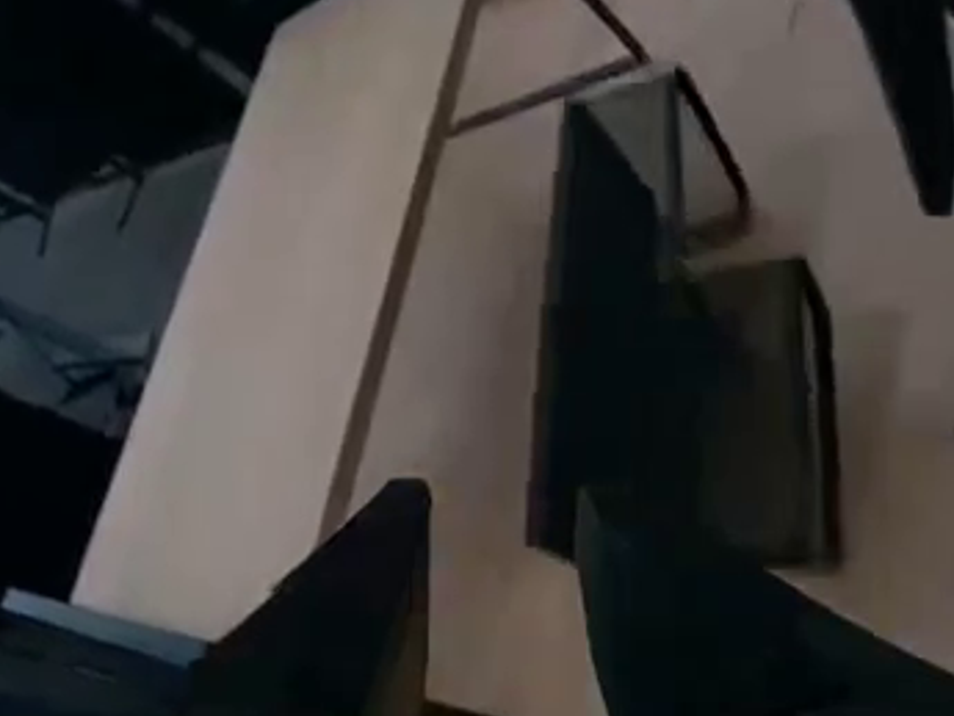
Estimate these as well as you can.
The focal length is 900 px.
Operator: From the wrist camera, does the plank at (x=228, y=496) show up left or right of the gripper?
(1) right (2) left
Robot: (2)
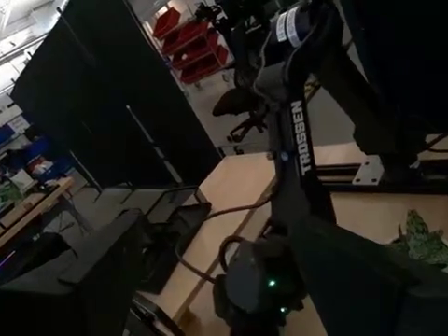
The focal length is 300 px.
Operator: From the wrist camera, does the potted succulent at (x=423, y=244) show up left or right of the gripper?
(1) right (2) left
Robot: (1)
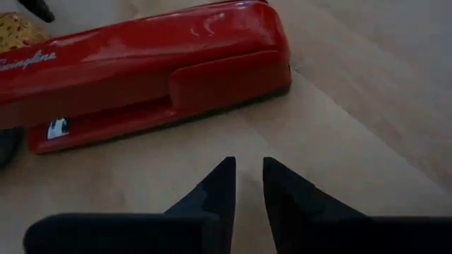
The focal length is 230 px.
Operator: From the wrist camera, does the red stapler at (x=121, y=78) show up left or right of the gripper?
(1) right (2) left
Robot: (2)
